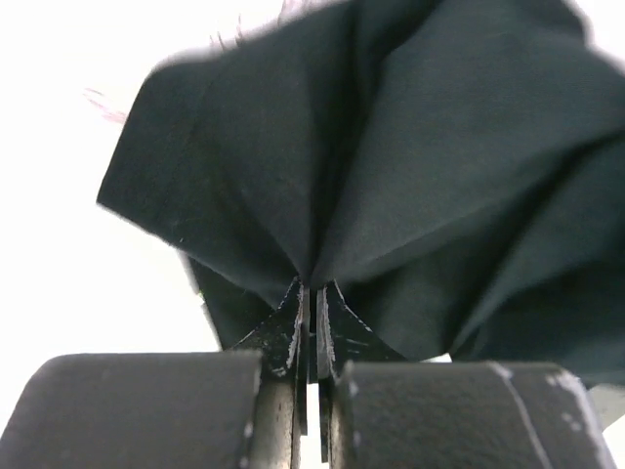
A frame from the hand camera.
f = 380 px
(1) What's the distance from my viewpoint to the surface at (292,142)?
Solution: 6.6 inches
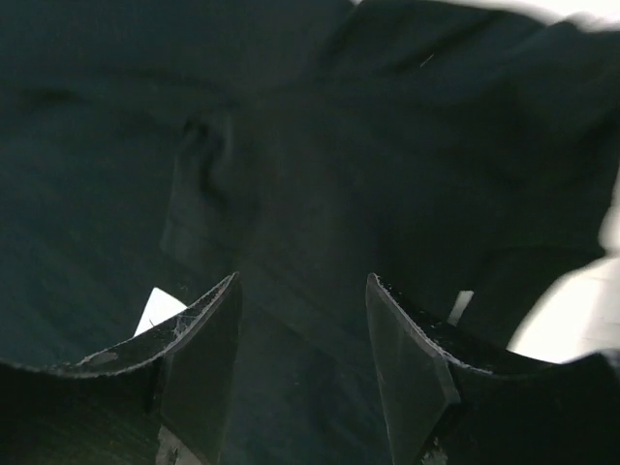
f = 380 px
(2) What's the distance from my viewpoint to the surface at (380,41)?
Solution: 7.8 inches
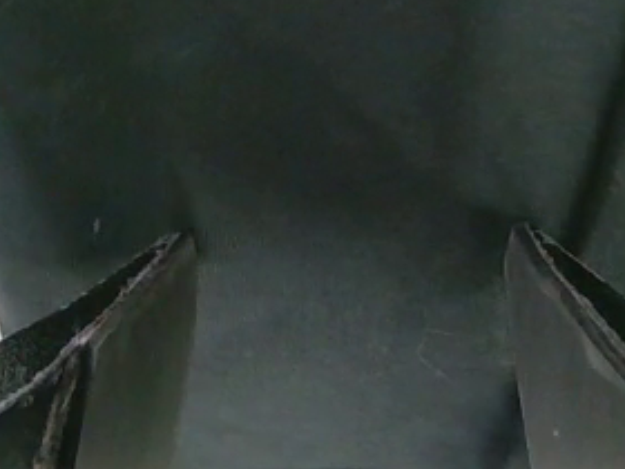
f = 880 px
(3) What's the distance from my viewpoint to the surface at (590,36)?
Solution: 4.9 inches
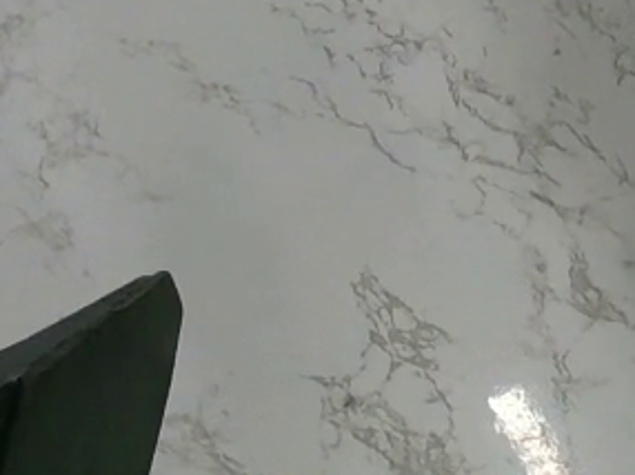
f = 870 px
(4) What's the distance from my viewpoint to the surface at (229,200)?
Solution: 15.6 inches
